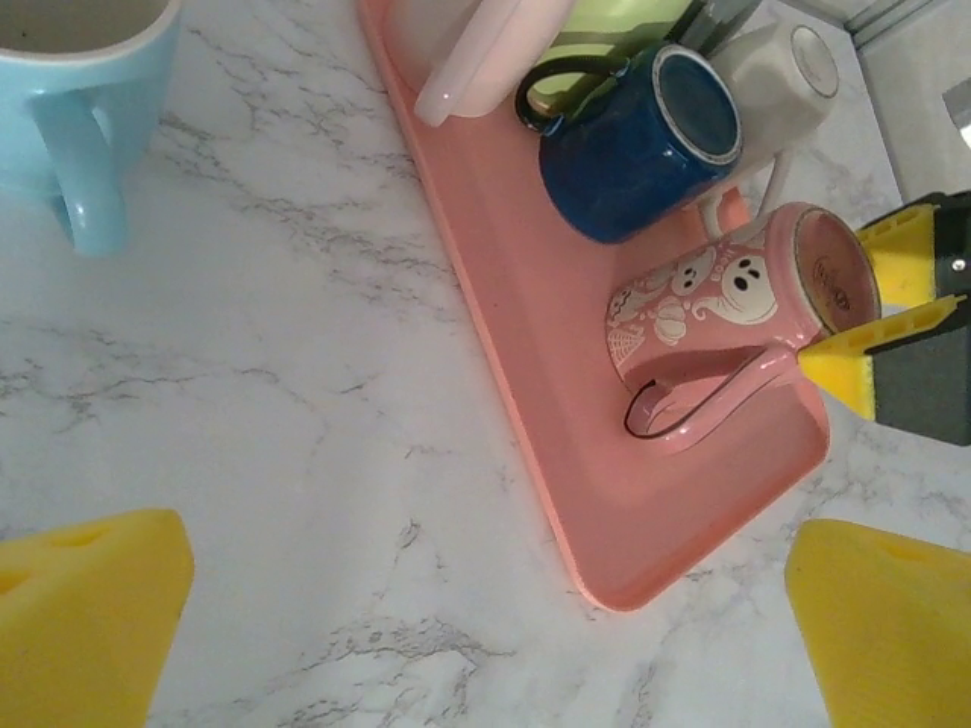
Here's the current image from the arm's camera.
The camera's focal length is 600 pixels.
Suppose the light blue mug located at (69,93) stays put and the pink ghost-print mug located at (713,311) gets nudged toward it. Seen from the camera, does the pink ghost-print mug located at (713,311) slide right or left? left
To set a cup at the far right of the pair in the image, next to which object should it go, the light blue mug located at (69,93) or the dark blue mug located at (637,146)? the dark blue mug
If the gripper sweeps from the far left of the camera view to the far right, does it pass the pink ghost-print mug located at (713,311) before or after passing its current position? after
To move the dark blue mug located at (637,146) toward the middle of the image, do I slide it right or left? left
